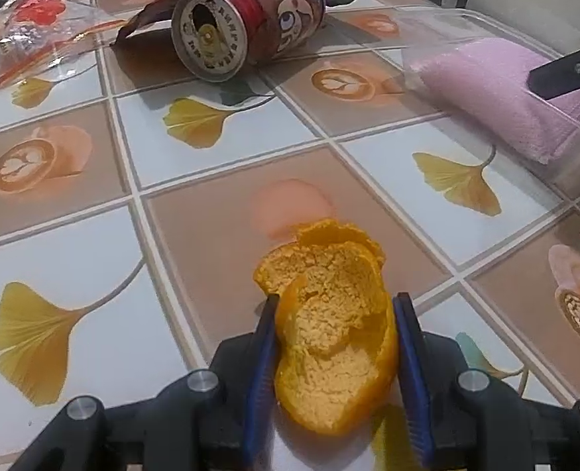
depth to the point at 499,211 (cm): 17.7
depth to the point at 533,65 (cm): 20.6
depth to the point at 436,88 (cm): 23.4
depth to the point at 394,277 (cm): 14.9
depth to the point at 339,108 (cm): 22.8
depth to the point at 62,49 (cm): 25.9
